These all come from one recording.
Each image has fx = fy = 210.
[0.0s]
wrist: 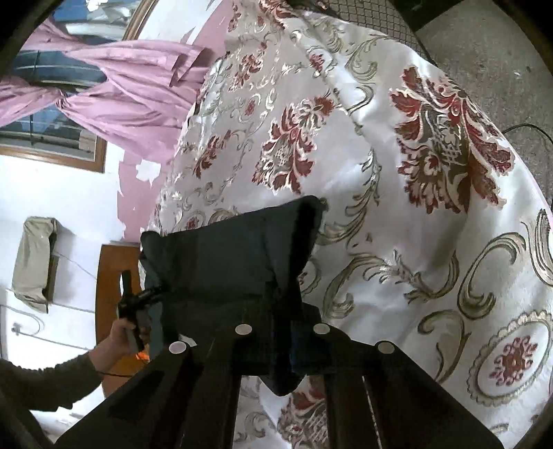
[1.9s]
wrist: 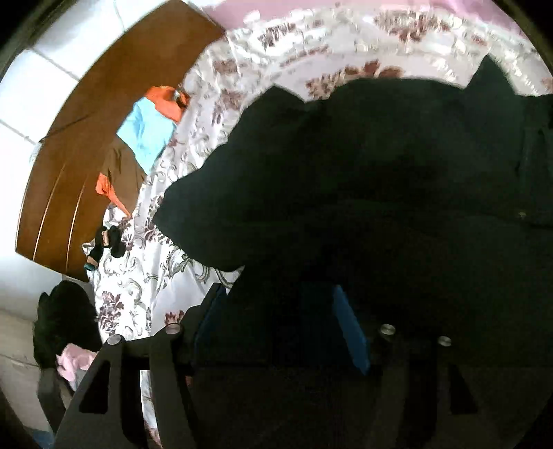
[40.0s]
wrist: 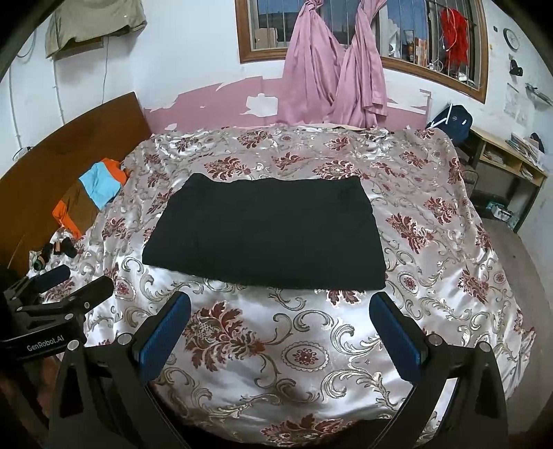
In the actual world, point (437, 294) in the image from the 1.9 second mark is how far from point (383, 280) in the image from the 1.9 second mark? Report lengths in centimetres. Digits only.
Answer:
3.8
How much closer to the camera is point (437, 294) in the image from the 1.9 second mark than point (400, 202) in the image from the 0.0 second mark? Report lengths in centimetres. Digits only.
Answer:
5.5
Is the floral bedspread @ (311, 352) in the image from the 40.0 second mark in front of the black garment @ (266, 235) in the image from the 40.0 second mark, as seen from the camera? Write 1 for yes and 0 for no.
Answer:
1
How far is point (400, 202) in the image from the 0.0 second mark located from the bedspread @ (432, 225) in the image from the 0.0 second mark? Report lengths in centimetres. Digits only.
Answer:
3.4
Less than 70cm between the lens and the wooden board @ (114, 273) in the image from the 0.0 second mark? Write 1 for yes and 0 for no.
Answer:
0
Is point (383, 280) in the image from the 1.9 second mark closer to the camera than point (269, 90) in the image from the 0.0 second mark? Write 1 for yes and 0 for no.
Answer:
1
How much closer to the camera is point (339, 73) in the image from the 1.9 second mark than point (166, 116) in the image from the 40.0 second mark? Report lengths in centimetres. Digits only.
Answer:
111.4
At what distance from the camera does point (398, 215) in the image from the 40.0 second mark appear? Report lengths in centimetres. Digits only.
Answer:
59.0
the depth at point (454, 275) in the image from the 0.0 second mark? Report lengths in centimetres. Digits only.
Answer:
10.6
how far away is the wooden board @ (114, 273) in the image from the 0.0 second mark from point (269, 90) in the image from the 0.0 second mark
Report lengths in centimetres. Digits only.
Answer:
191.0
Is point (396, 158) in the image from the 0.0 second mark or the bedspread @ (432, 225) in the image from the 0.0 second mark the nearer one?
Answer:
bedspread @ (432, 225) in the image from the 0.0 second mark
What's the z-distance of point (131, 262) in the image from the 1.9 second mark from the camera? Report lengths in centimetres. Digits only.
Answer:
54.9
